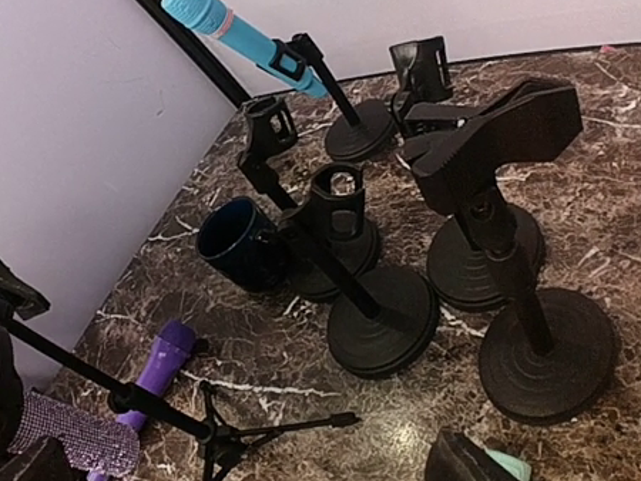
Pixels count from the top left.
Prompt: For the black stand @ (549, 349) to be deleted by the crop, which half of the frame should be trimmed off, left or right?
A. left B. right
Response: B.

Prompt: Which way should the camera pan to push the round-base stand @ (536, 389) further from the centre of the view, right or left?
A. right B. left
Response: B.

